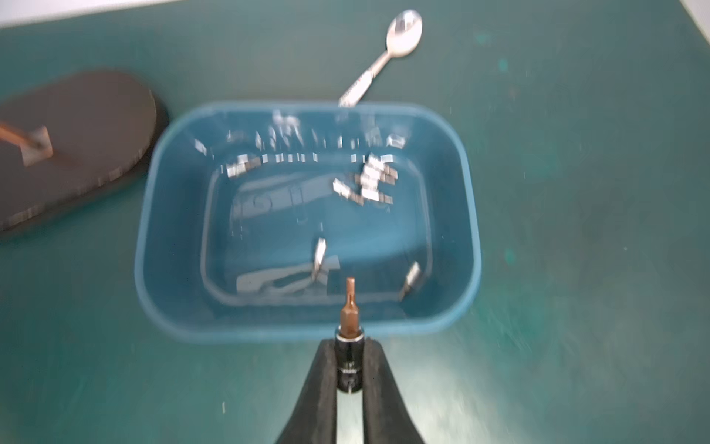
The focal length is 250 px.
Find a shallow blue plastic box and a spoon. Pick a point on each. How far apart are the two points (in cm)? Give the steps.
Shallow blue plastic box: at (227, 235), depth ≈ 23.2 cm
Spoon: at (405, 26), depth ≈ 28.1 cm
Difference across the image ≈ 27.9 cm
Depth difference = 28.1 - 23.2 = 4.9 cm
Distance = sqrt(difference across the image^2 + depth difference^2) = sqrt(27.9^2 + 4.9^2) = 28.3 cm
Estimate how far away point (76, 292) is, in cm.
22.1
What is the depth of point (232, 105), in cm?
19.8
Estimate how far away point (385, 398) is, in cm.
6.7
